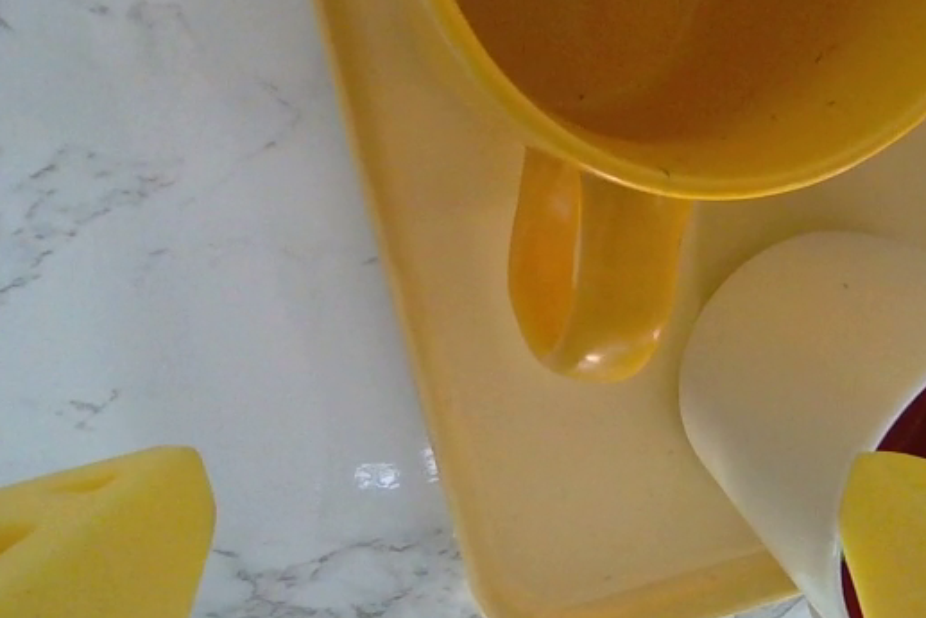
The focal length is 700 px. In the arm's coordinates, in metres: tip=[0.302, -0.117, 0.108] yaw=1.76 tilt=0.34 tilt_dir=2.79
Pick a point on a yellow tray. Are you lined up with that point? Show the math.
Yellow tray: at (602, 545)
Going straight down, the gripper lands at: (464, 302)
Error right in the image ≈ 0.040 m
Error up in the image ≈ -0.077 m
Image right, in the arm's axes = (cos(yaw), sin(yaw)) = (cos(1.76), sin(1.76)) = (-0.188, 0.982)
Image up, in the arm's axes = (-sin(yaw), cos(yaw)) = (-0.982, -0.188)
Move = error right * image right + error up * image up = 0.040 * (-0.188, 0.982) + (-0.077) * (-0.982, -0.188) = (0.068, 0.054) m
Goal = tip + move = (0.302, -0.117) + (0.068, 0.054) = (0.370, -0.063) m
Distance to move = sqrt(0.068^2 + 0.054^2) = 0.087 m
Lined up (within 0.02 m)? 0.087 >= 0.02, so no
